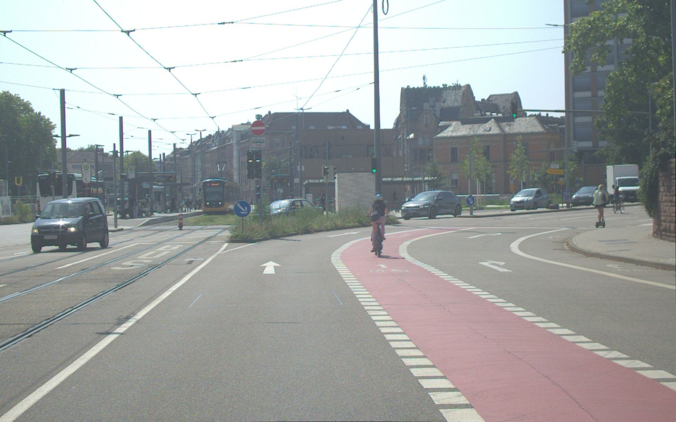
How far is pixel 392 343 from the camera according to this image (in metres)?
12.7

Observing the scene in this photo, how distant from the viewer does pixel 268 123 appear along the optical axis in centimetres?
4571

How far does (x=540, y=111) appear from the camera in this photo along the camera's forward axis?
58.1 meters

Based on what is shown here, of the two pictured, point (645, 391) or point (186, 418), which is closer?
point (186, 418)

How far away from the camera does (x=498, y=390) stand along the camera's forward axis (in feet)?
30.2

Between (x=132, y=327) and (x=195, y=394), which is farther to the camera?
(x=132, y=327)

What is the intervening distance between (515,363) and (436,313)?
4.96m

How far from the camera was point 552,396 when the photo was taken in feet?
29.5

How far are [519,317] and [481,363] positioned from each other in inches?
172

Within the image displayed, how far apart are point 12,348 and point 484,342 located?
4968mm

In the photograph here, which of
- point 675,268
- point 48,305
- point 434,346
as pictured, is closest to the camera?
point 434,346

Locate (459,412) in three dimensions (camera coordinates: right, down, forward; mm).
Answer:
(864, 1430, 8425)

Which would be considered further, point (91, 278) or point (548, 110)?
point (548, 110)

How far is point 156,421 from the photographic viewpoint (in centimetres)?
831

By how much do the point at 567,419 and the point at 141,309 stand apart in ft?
31.2

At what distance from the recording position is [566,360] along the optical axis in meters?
11.0

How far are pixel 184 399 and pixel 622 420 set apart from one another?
323 centimetres

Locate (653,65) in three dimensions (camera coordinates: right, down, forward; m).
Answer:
(12.94, -5.73, 49.12)

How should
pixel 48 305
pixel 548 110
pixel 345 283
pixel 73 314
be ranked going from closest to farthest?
pixel 73 314 < pixel 48 305 < pixel 345 283 < pixel 548 110

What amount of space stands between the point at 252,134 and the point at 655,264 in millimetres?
21828

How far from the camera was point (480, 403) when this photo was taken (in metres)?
8.75

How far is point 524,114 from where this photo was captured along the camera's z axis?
58.1 metres

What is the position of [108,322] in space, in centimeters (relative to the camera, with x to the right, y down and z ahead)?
(-283, 144, 1507)
